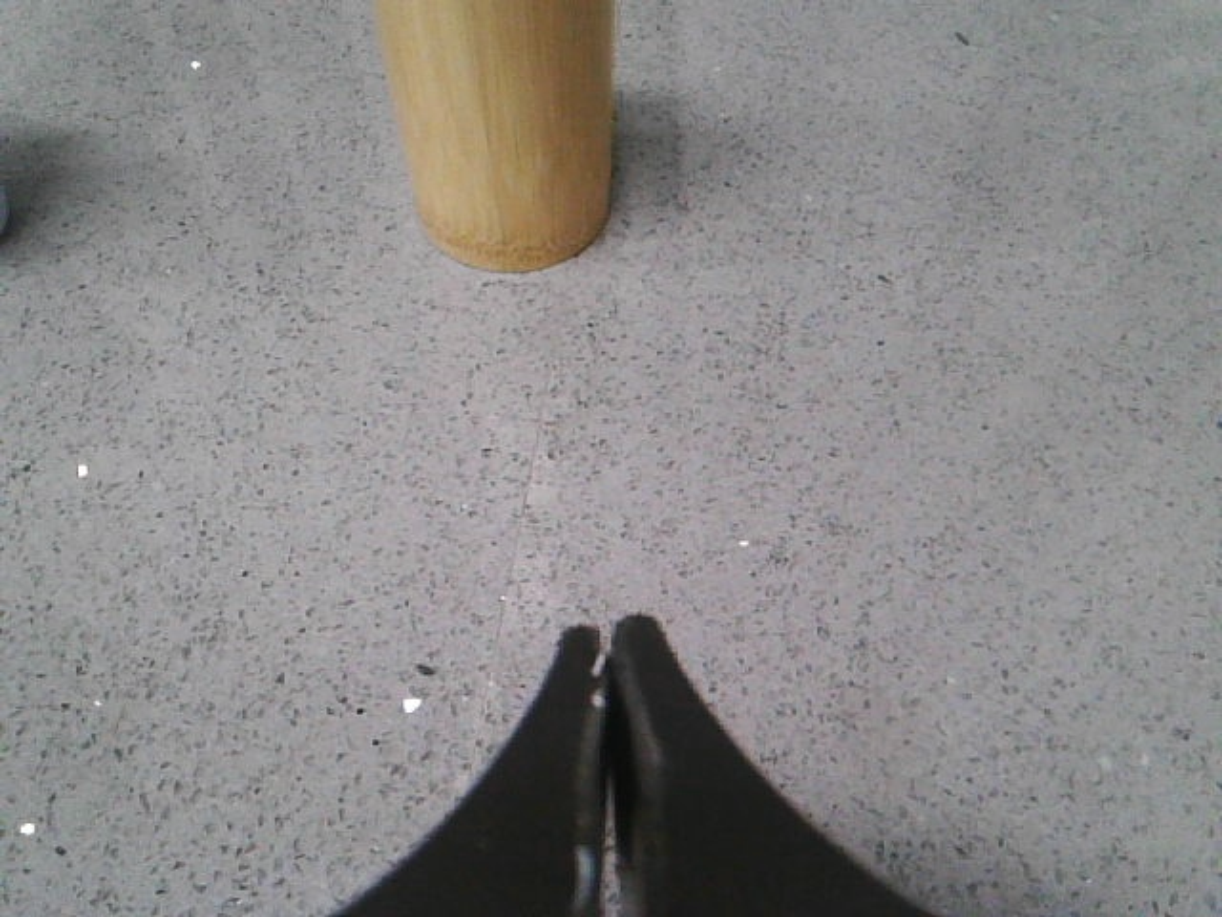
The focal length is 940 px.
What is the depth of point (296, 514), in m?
0.304
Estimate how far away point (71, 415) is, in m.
0.325
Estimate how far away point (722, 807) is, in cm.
7.5
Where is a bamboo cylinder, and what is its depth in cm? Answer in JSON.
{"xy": [499, 81], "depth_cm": 30.2}
